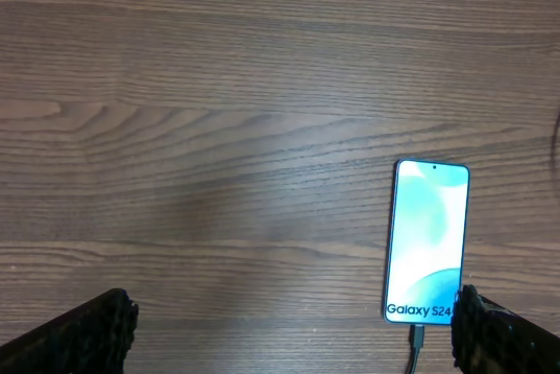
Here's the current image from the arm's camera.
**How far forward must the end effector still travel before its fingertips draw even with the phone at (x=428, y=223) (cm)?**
21.1

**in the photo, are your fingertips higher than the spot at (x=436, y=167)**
no

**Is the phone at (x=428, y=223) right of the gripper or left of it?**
right

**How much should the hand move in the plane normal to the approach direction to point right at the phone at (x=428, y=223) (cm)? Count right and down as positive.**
[12.7, 10.3]

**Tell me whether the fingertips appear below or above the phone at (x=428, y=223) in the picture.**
below

